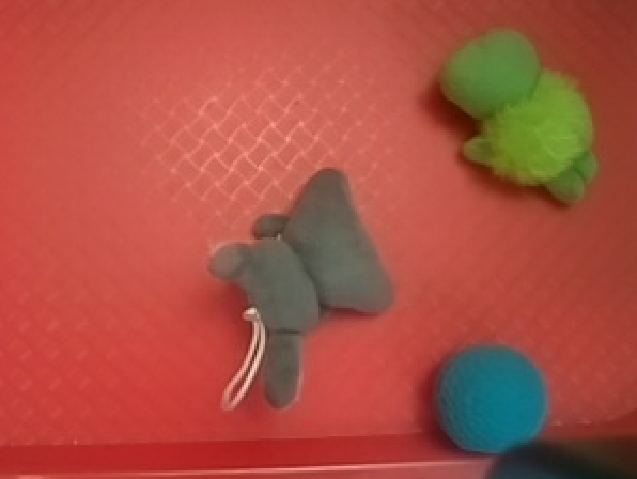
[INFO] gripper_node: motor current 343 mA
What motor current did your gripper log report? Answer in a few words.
343 mA

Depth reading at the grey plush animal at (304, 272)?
The photo places the grey plush animal at (304, 272) at a depth of 26 cm.

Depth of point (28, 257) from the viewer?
Seen from the camera, point (28, 257) lies at a depth of 27 cm.

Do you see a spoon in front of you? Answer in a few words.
No, there's no spoon.

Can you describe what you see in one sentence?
A grey plush toy with a pale cord loop, a fuzzy green plush toy and a blue ball are lying on a red textured surface.

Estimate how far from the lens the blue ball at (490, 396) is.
The distance from the camera to the blue ball at (490, 396) is 28 cm.

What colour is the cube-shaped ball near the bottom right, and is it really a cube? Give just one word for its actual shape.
Sphere

